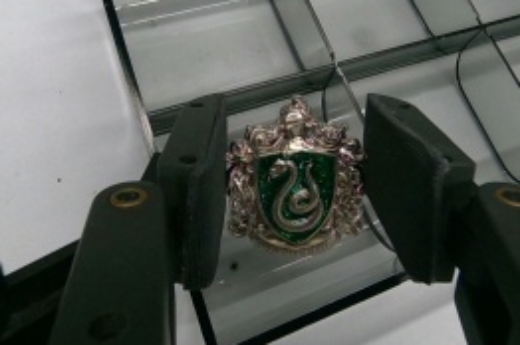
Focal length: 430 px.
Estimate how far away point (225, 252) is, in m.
0.131
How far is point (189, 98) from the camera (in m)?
0.147
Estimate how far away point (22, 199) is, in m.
0.128
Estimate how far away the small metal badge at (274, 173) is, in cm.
9.8
